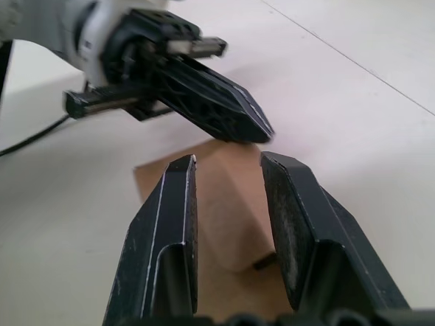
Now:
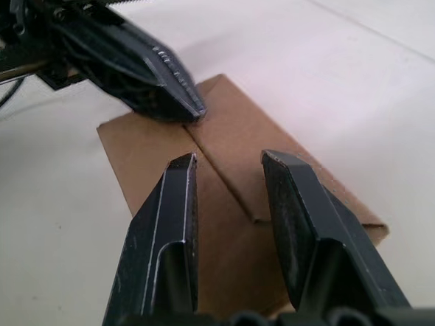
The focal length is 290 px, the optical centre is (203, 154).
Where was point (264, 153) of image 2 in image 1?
on the gripper
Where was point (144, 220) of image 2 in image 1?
on the gripper
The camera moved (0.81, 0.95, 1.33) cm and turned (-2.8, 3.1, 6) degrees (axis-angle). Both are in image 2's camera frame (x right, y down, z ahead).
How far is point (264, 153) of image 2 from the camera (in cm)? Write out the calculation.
In image 1: it moves with the camera, so can't triangulate
Depth ≈ 9.8 cm
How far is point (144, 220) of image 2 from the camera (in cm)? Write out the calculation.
In image 1: it moves with the camera, so can't triangulate
Depth ≈ 6.7 cm
